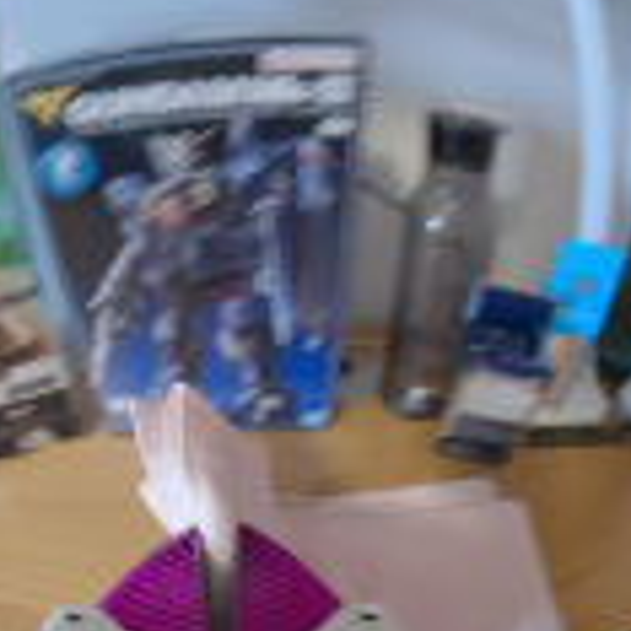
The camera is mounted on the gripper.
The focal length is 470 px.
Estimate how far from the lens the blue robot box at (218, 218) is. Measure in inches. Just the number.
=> 10.5
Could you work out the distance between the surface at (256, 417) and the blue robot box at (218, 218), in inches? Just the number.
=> 7.1
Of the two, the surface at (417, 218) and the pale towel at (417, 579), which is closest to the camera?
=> pale towel at (417, 579)
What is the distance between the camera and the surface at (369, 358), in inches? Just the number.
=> 19.0
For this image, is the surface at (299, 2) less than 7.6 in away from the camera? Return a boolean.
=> false
